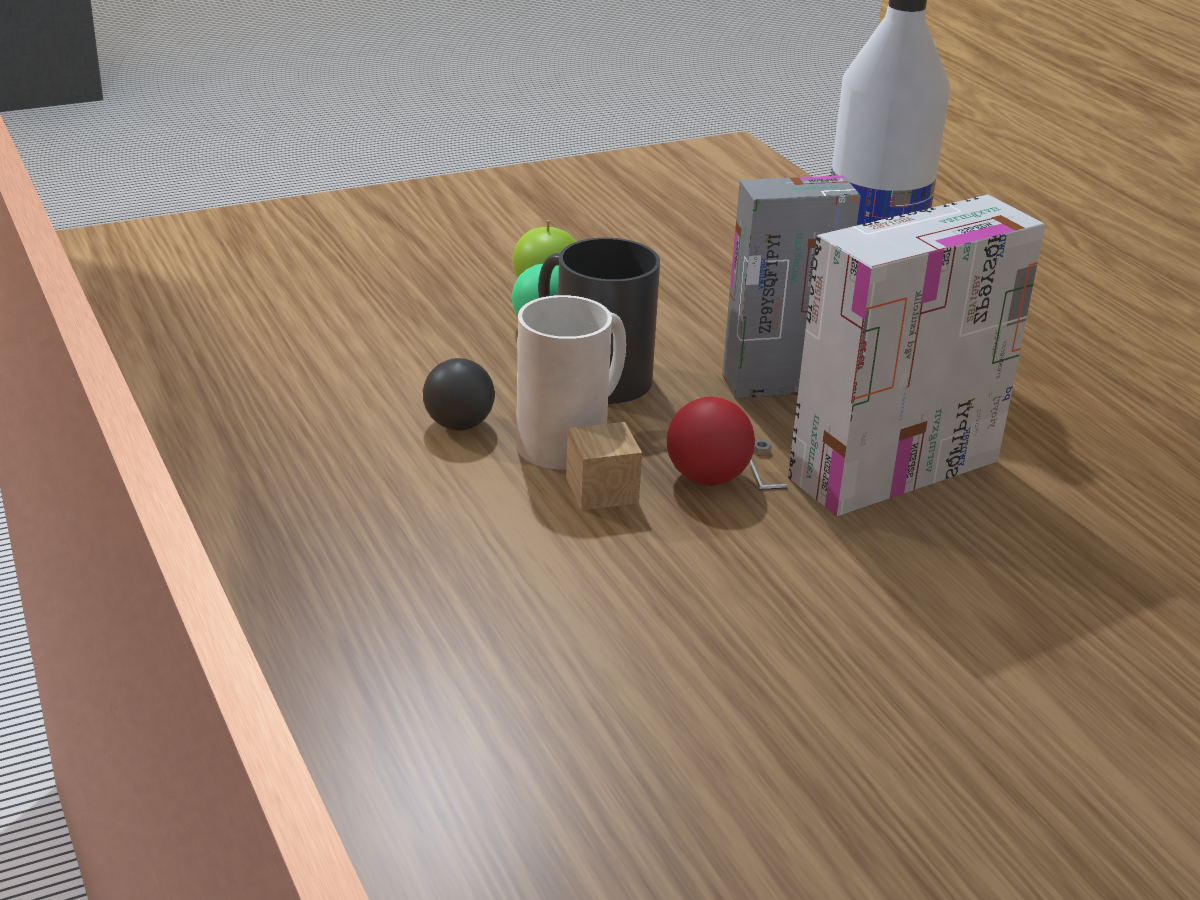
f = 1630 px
[INFO] range to the box at 777,276: 4.3 ft
[INFO] greater camera distance (the point at 636,390, the point at 849,334): the point at 636,390
[INFO] the block at 603,465 depth from viewpoint: 3.9 ft
[INFO] the ball at 458,394 distance from viewpoint: 4.1 ft
[INFO] the point at 422,574 distance from viewpoint: 3.7 ft
[INFO] camera-to-point at 932,366 distance: 3.9 ft
[INFO] lens-to-point at 582,228 distance: 5.3 ft
[INFO] Distance (the box at 777,276, the point at 815,182): 0.3 ft
